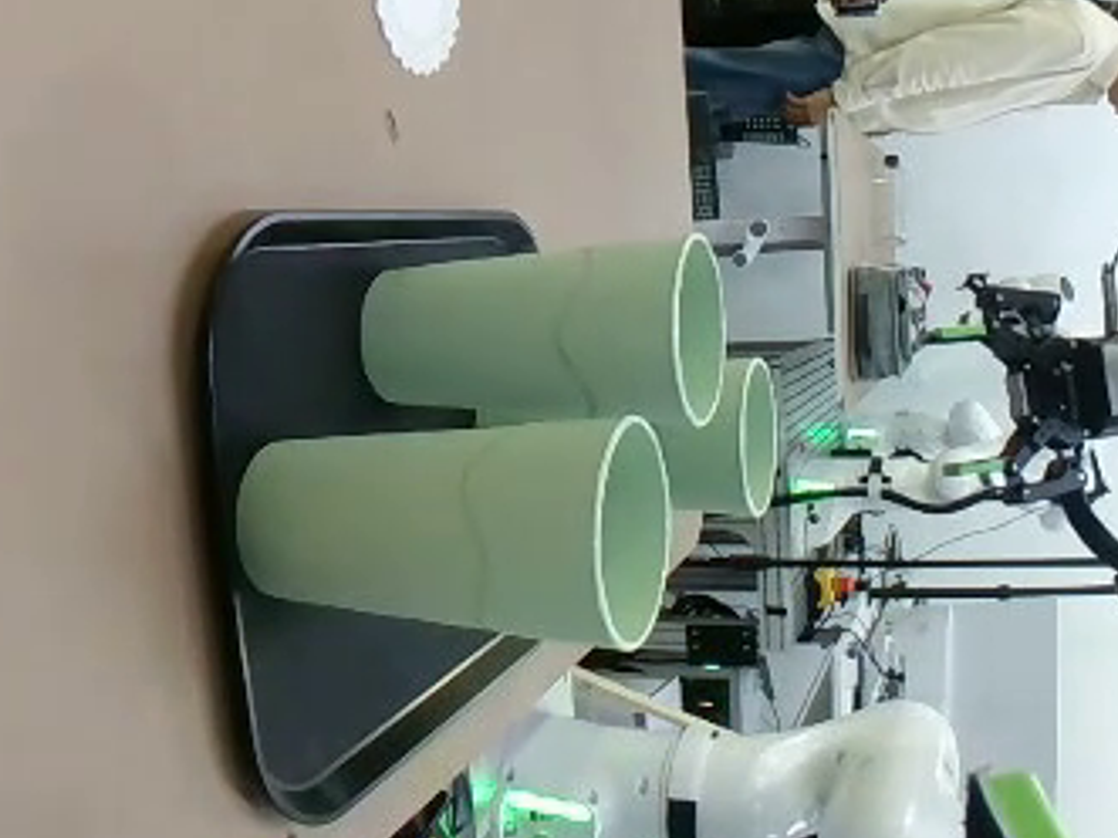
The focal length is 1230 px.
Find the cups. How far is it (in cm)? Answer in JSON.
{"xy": [461, 525], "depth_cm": 41.9}
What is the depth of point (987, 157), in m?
3.329
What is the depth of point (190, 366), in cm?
45.0
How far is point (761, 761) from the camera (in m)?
0.974
